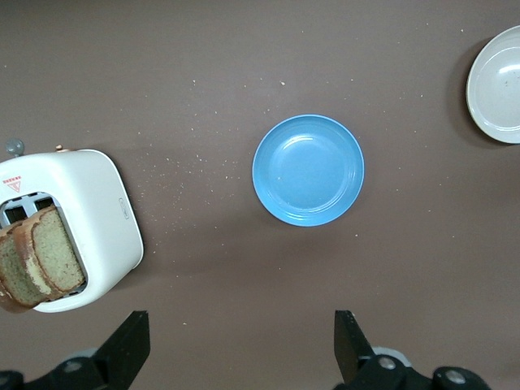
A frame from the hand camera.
**Question:** To tow the bread slice at (44,247) further from the centre of the photo, which side of it should the rope be tied to, left or right?
**Answer:** left

**Question:** If I'm setting the blue plate at (307,162) down, will it need less room than the bread slice at (44,247)?
**Answer:** no

